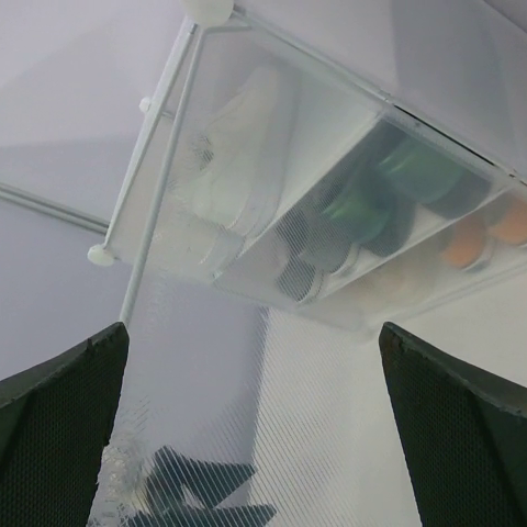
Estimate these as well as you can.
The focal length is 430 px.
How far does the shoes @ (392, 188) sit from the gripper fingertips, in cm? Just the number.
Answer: 35.2
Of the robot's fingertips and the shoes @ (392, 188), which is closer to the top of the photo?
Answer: the shoes @ (392, 188)
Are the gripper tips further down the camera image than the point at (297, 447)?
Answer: no
